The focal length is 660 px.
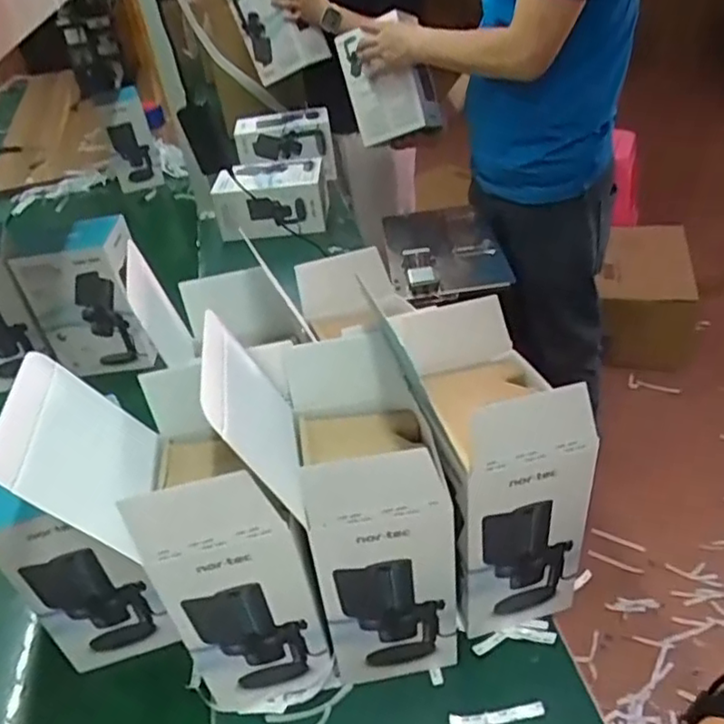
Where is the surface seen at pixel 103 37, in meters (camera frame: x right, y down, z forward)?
(-0.845, -1.062, 2.147)

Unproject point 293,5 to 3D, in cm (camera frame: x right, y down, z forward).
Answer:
(-14.7, -76.3, 140.5)

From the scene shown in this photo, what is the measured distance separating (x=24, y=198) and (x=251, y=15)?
783 mm

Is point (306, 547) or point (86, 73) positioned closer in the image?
point (306, 547)

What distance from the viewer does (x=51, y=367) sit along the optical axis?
1.749ft

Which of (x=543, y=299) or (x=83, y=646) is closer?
(x=83, y=646)

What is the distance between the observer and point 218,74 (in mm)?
1717

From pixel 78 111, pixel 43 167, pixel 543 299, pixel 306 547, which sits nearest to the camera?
pixel 306 547

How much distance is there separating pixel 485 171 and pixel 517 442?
941 millimetres

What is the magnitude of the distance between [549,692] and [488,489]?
225 millimetres

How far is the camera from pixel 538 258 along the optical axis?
52.82 inches

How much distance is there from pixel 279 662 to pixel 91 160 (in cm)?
167.6

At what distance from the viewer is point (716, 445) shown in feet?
6.080

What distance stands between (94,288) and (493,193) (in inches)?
31.95

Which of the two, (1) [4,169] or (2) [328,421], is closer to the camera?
(2) [328,421]

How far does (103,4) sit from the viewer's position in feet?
6.612

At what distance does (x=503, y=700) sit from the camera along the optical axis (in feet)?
1.996

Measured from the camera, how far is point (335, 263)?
27.55 inches

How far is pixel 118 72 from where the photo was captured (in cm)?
225.9

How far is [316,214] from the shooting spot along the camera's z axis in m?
1.377

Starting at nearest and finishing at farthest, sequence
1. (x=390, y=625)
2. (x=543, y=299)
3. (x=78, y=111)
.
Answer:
(x=390, y=625) < (x=543, y=299) < (x=78, y=111)

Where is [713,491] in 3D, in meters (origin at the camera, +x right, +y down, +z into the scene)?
(0.956, 0.352, 1.783)

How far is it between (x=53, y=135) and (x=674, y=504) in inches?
82.35
